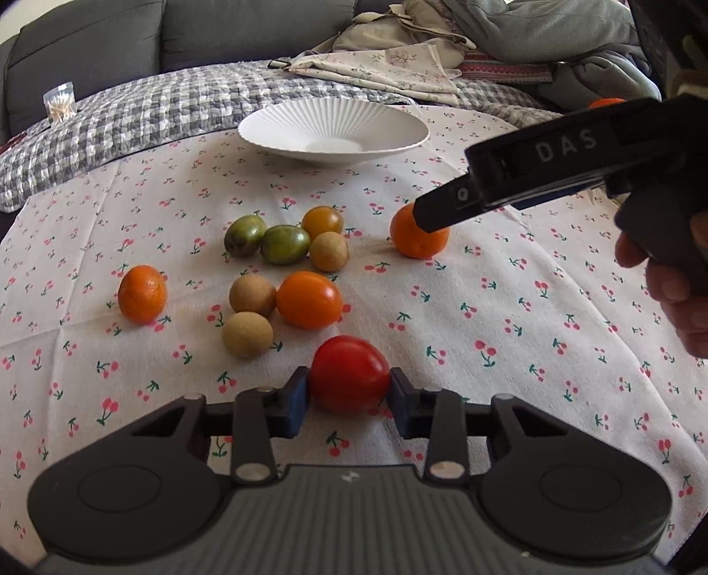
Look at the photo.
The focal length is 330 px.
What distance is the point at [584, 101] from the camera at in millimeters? 472 mm.
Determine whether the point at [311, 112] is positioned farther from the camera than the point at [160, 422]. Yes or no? Yes.
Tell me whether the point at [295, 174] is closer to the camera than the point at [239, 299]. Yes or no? No.
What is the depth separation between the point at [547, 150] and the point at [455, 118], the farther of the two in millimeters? 382 mm.
